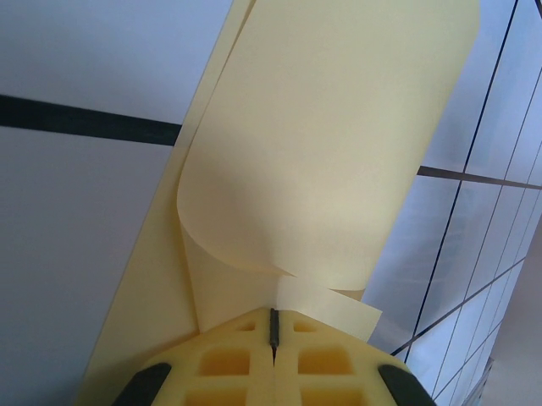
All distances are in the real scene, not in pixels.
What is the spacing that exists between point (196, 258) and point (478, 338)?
1.380 feet

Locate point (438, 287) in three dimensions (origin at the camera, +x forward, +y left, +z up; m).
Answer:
(0.207, -0.105, -0.051)

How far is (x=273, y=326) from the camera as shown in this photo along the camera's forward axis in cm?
8.0

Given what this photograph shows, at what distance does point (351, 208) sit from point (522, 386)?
644 mm

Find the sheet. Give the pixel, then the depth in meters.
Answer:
(322,152), 0.091 meters

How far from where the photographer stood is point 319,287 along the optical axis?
0.109 meters

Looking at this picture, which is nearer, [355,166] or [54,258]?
[54,258]

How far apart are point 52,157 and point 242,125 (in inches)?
1.39

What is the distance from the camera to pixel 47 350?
5.6 centimetres

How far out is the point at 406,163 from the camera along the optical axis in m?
0.127

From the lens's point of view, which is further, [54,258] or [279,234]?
[279,234]

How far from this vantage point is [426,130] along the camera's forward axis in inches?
5.14

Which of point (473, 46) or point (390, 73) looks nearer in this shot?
point (390, 73)

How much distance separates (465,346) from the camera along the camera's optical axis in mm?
334

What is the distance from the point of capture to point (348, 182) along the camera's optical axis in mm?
104

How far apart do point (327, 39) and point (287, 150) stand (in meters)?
0.028

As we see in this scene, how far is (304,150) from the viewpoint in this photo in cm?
8.6

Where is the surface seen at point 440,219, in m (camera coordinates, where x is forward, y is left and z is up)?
(0.173, -0.089, -0.008)
